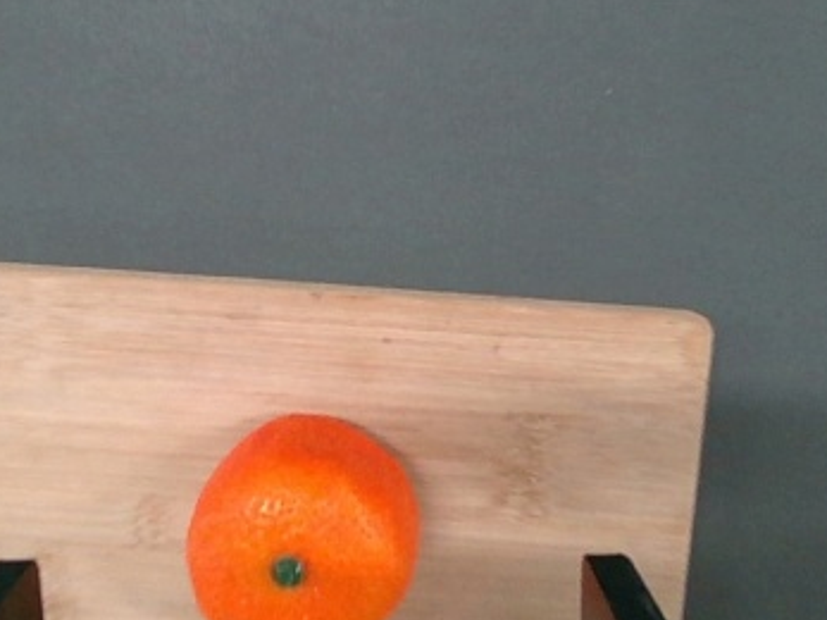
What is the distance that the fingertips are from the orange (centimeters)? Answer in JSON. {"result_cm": 9.1}
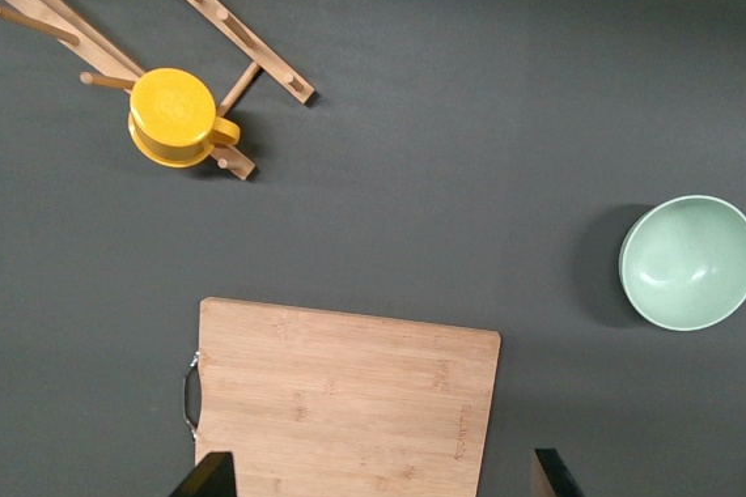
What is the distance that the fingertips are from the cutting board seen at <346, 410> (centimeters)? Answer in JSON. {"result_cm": 42.2}
